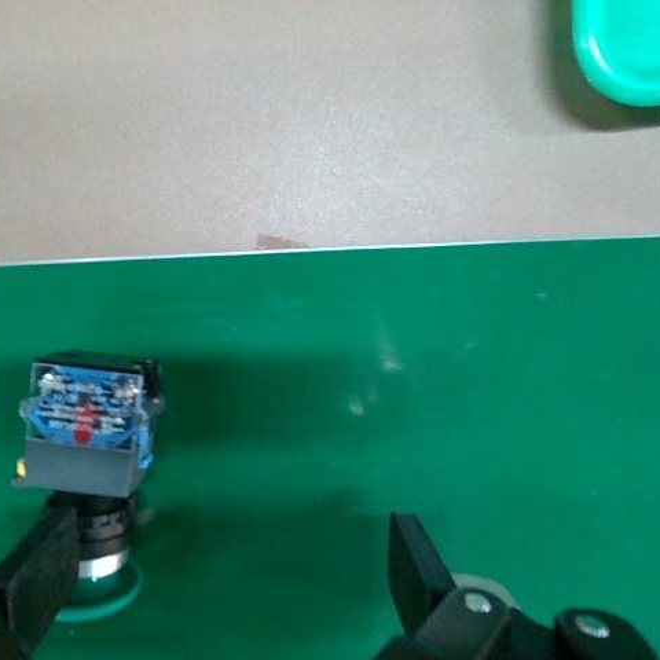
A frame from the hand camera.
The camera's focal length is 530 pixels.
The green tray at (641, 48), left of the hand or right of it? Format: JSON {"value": "right"}
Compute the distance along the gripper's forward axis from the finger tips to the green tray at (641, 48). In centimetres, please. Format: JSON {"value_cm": 8.8}
